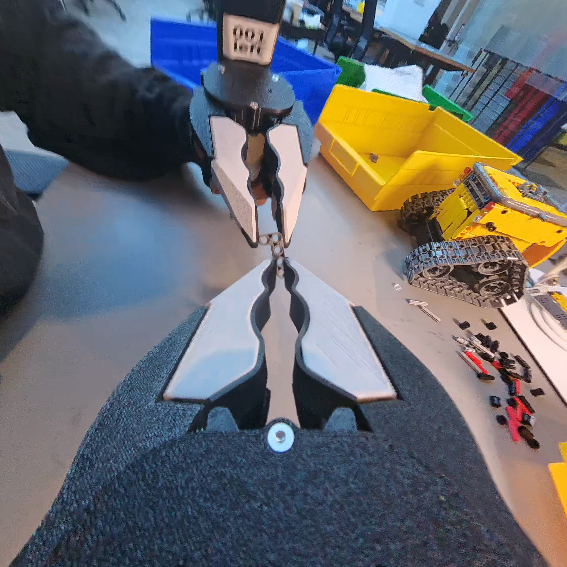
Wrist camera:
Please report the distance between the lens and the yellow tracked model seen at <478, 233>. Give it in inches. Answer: Roughly 10.7 inches.
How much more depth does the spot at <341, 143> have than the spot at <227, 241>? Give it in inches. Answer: Roughly 4.7 inches.
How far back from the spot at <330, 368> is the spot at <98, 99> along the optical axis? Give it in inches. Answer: Roughly 6.9 inches.
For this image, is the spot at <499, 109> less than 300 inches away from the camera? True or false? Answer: True.
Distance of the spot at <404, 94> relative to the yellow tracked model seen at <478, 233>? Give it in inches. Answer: Roughly 18.6 inches.
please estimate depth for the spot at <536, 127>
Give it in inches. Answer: Roughly 132.0 inches.
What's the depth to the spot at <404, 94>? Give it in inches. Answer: Roughly 21.6 inches.
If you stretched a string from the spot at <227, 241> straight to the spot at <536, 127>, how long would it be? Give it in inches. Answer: Roughly 205.7 inches.
